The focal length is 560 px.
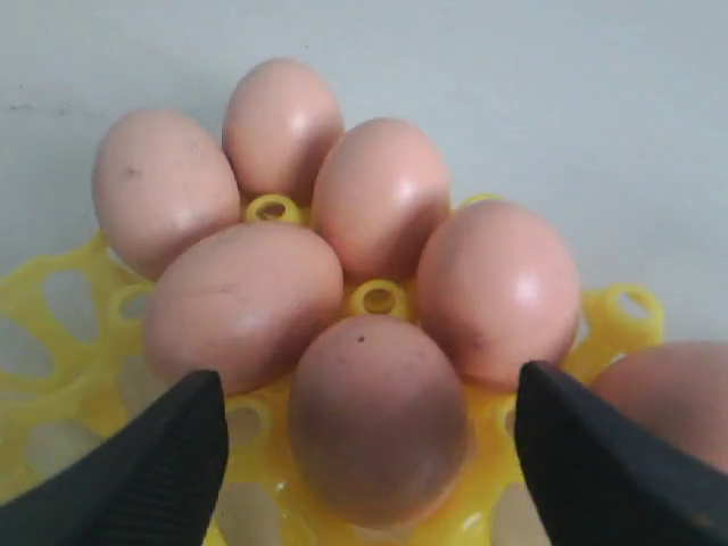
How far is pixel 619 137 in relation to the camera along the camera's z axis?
254 millimetres

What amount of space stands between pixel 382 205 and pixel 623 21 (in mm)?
229

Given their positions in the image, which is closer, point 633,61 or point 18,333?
point 18,333

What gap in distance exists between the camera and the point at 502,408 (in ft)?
0.453

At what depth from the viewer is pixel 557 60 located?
28.8 cm

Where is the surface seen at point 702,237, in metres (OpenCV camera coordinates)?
(0.132, -0.005, 0.220)

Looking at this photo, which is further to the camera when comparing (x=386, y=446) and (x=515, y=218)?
(x=515, y=218)

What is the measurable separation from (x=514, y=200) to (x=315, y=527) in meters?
0.156

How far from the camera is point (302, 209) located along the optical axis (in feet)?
0.606

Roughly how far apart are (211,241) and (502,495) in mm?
96

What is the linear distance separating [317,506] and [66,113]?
250 millimetres

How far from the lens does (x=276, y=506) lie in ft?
0.427

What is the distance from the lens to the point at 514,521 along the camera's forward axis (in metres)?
0.142

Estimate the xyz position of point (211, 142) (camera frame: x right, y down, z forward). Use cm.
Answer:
(-4.7, -3.3, 17.5)

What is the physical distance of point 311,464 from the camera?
11.9cm

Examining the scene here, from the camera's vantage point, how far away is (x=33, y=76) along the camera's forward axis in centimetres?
31.1

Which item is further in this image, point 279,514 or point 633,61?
point 633,61
